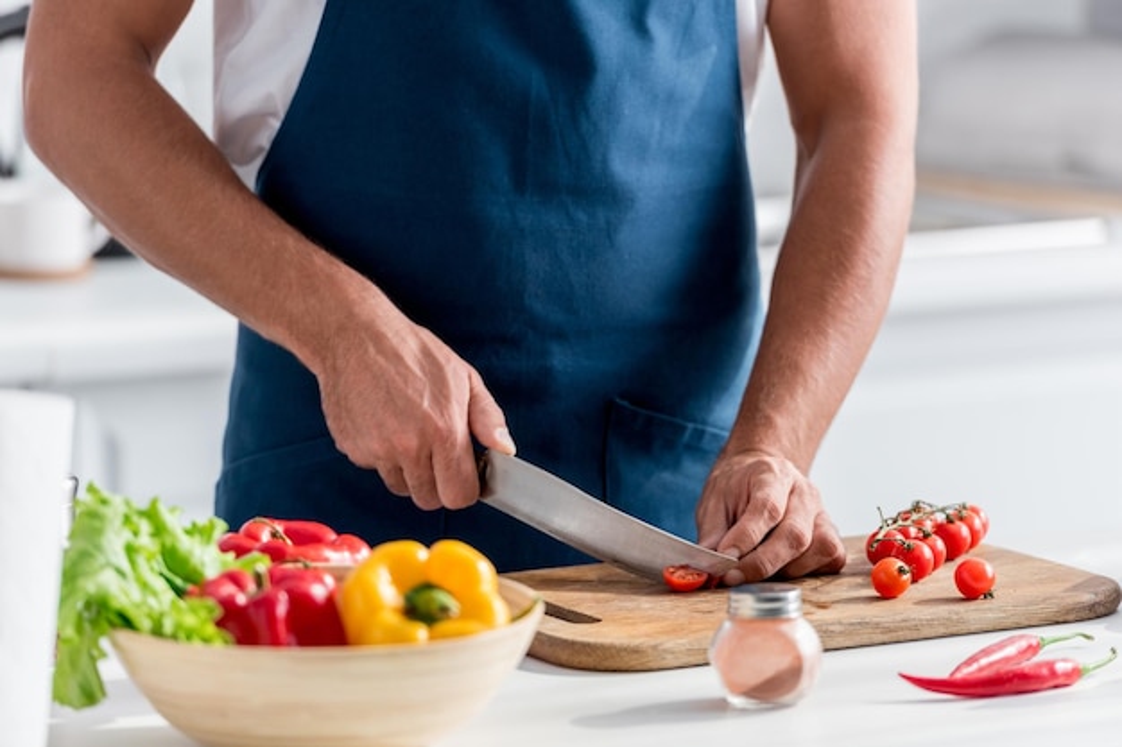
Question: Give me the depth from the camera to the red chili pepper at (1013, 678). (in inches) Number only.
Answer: 78.6

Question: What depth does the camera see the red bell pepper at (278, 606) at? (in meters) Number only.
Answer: 1.827

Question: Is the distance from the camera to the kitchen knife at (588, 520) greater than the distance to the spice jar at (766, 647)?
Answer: Yes.

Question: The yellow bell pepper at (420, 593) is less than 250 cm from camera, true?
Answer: Yes.

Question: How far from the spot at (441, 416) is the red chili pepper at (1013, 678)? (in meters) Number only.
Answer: 0.503

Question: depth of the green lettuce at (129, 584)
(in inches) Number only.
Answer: 71.6

